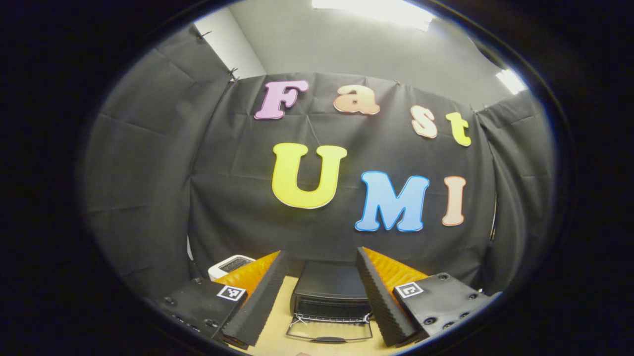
What's the distance from my viewpoint to the white toaster located at <230, 264>, in centimeters? No need to be exact.
approximately 48 cm
hey which is further back, the oven located at <329, 286> or the spot at <400, 167>
the spot at <400, 167>
Along the viewing direction, how far away is the spot at <400, 253>, in centimeters? No need to be exact.
approximately 64 cm
does the spot at <385, 186> sit further than 90 cm away from the lens
no
How far does the spot at <357, 186> lie from the point of view of this shot, in centimeters? No need to be exact.
approximately 72 cm
For this image, is the spot at <375, 103> less than 150 cm away from the camera?
yes
Distance of the spot at <224, 236> from the lens, in centimeters? No need to be exact.
approximately 72 cm
